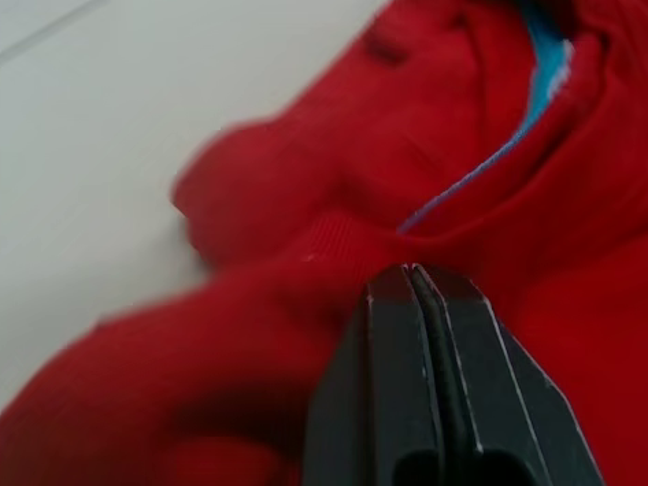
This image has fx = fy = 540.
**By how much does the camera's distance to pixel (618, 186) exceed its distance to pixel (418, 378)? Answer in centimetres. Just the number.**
4.9

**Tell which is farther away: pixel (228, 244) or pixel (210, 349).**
pixel (228, 244)

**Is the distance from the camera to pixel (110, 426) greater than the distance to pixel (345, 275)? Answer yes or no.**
No.

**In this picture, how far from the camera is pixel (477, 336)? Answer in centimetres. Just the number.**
6.7

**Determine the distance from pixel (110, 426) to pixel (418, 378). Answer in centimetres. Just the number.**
3.9

